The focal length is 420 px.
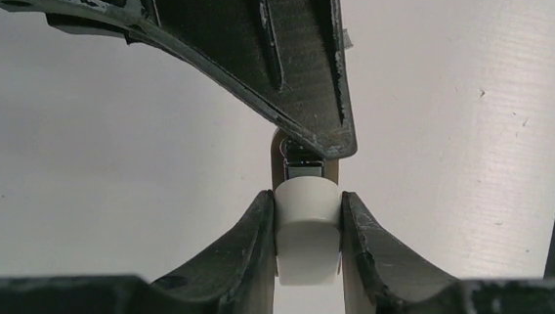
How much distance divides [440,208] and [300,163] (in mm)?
185

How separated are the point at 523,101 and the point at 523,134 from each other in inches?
0.95

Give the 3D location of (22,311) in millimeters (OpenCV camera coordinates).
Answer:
(-20, 12, 34)

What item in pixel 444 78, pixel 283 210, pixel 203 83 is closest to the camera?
pixel 283 210

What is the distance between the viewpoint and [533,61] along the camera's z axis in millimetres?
287

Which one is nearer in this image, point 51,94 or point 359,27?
point 359,27

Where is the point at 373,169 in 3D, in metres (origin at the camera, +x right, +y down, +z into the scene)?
(0.071, 0.009, 0.303)

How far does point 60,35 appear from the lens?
0.330 meters

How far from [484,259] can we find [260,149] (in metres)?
0.183

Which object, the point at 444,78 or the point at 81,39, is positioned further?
the point at 81,39

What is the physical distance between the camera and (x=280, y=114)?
0.140 metres

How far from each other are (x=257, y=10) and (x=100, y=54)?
0.764 ft

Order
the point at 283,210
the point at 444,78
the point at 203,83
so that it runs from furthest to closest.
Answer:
the point at 203,83
the point at 444,78
the point at 283,210

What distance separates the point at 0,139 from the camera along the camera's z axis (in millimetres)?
337

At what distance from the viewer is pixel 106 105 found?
326 millimetres

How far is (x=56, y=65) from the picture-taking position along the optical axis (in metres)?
0.331

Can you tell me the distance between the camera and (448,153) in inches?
11.67

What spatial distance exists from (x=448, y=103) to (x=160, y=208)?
0.225m

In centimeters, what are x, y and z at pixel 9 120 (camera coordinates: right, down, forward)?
(-20.2, -2.7, 33.6)

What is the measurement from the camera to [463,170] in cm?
29.5

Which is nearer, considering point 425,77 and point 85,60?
point 425,77

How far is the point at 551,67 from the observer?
28.6 cm

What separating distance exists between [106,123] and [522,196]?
1.020 ft
